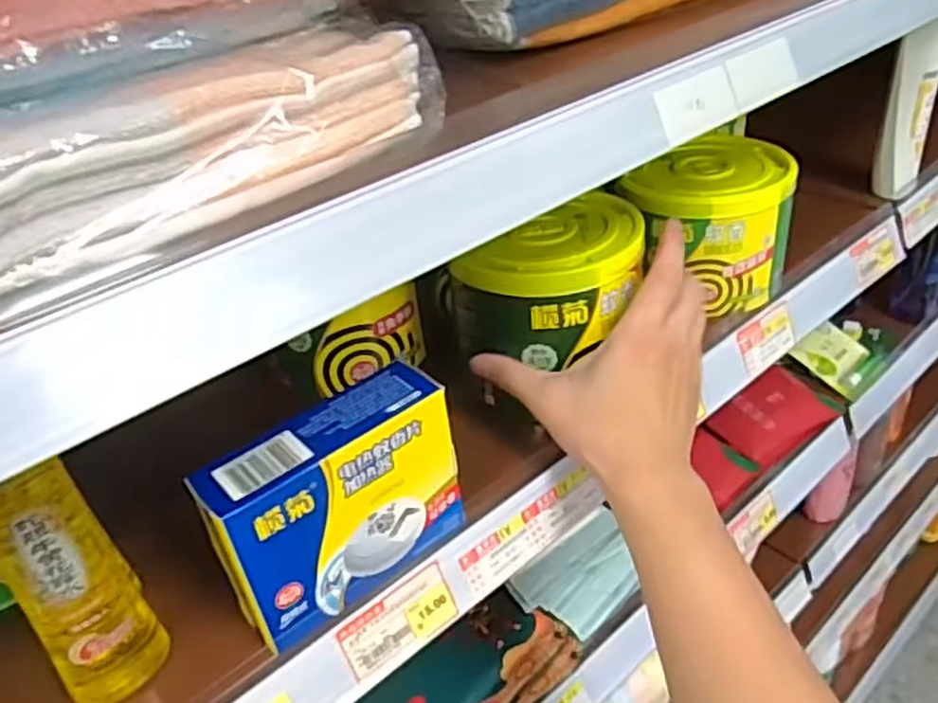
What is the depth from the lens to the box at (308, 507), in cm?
40.3
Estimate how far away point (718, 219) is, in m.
0.587
